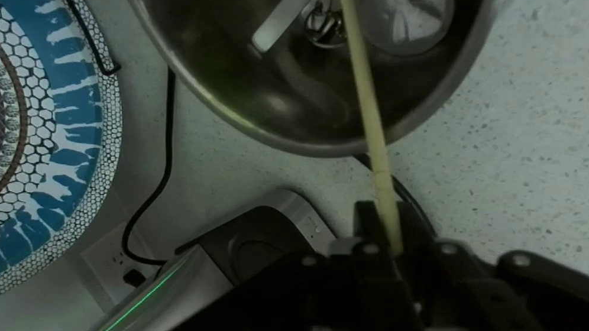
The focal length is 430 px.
estimated depth of pixel (x=478, y=190): 0.270m
estimated depth of the pot located at (x=269, y=138): 0.202m
estimated depth of the short pale bar located at (x=290, y=14): 0.227m
